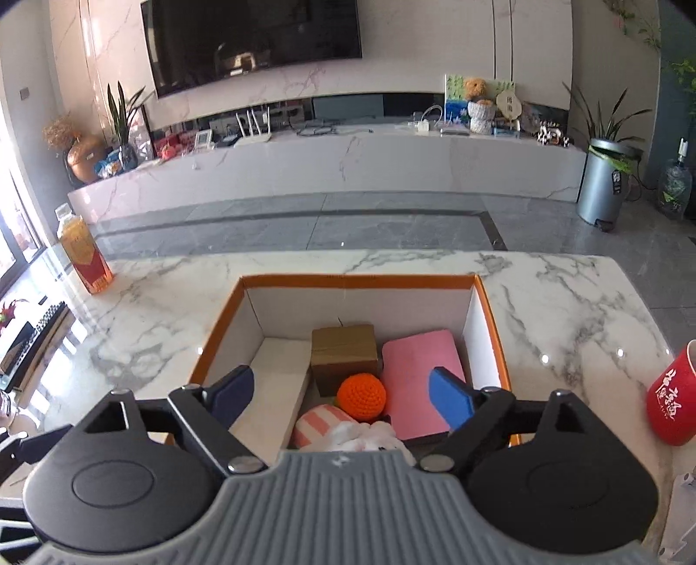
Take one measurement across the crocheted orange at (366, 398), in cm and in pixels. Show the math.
True size ≈ 4.0 cm
Opposite edges: (342, 382), (382, 410)
Apparent size = √((382 - 342)² + (410 - 382)²) = 49 px
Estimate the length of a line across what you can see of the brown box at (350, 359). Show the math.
True size ≈ 5.7 cm
Opposite edges: (310, 363), (377, 357)
Apparent size = √((377 - 310)² + (363 - 357)²) = 67 px
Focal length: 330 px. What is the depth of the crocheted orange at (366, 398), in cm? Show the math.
Depth = focal length × true size / apparent size = 330 × 4.0 / 49 = 26.9 cm
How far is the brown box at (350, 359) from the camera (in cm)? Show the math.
Depth = focal length × true size / apparent size = 330 × 5.7 / 67 = 28.1 cm
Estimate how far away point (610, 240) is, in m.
1.139
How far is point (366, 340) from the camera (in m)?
0.284
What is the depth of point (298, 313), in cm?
30.2
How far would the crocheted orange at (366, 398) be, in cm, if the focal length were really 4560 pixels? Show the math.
Depth = focal length × true size / apparent size = 4560 × 4.0 / 49 = 372.2 cm
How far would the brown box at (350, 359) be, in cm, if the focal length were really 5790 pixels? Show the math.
Depth = focal length × true size / apparent size = 5790 × 5.7 / 67 = 492.6 cm
